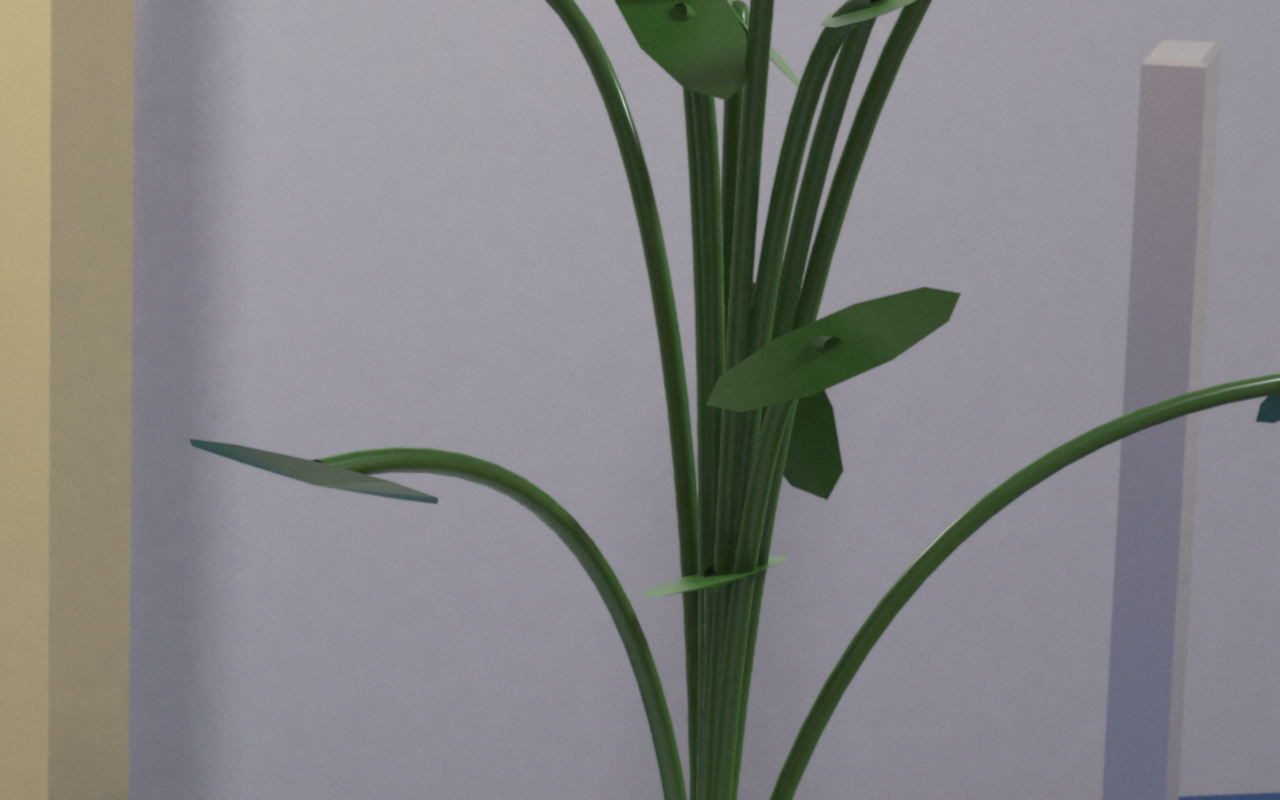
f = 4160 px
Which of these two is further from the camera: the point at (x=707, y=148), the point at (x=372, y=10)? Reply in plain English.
The point at (x=372, y=10) sits farther back.
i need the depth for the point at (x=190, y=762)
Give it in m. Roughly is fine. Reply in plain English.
Maybe 3.8 metres.
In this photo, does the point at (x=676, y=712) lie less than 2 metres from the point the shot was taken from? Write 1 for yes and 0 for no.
0
